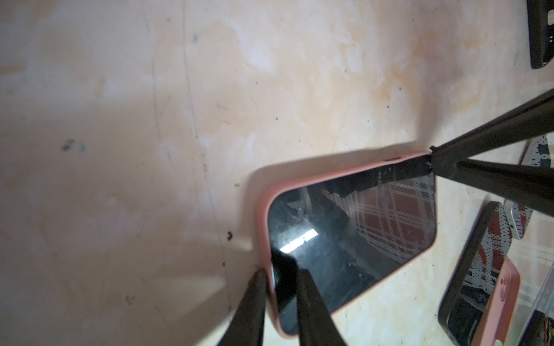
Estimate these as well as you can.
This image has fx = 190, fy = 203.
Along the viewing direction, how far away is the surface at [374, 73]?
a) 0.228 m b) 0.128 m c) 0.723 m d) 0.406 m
b

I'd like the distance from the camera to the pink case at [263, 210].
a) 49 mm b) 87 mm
b

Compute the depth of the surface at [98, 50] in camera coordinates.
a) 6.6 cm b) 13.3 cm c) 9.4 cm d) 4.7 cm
a

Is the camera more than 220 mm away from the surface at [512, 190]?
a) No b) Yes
a

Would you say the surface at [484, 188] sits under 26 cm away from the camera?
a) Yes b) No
a

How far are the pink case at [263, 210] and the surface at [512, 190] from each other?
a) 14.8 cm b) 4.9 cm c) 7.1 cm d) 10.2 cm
a

